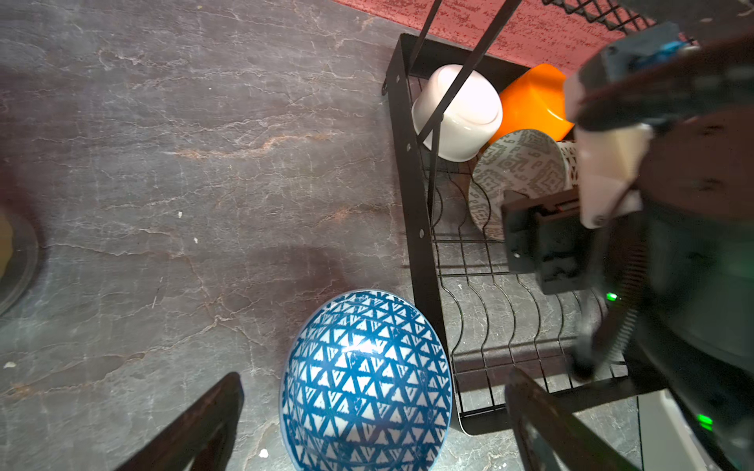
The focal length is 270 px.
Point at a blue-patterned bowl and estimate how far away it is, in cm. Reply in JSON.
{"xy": [365, 388], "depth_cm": 18.7}
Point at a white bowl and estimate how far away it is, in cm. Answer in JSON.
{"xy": [472, 118], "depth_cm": 30.6}
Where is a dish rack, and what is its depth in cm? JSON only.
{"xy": [501, 326], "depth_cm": 31.1}
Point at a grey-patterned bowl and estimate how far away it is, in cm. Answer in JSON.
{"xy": [519, 164], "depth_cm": 33.0}
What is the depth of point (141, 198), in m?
0.249
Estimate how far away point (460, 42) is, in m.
0.517
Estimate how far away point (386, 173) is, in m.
0.341
